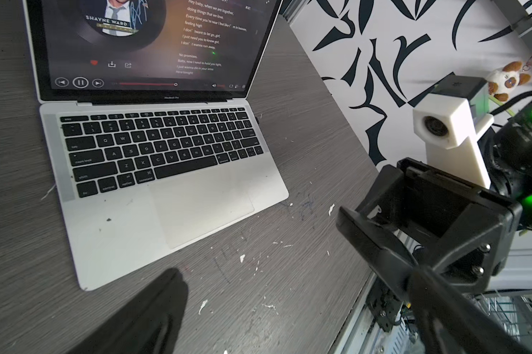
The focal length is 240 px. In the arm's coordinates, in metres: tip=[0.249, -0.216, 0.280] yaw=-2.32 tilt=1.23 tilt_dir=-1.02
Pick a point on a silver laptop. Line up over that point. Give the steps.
Silver laptop: pixel (149, 22)
Spot straight below the gripper: (148, 325)
Gap right in the picture ≈ -0.122 m
Gap up in the picture ≈ 0.278 m
Picture right, in the arm's axes = (cos(yaw), sin(yaw)) = (cos(-2.32), sin(-2.32)) = (-0.681, -0.732)
Picture up, in the arm's axes = (-sin(yaw), cos(yaw)) = (0.732, -0.681)
Move = gap right × picture right + gap up × picture up = -0.122 × (-0.681, -0.732) + 0.278 × (0.732, -0.681) = (0.287, -0.100) m
New position = tip + move = (0.249, -0.216) + (0.287, -0.100) = (0.536, -0.316) m
Length of the move = √(0.287² + (-0.100)²) = 0.304 m
Lined up before the move (within 0.02 m)? 0.304 ≥ 0.02, so no
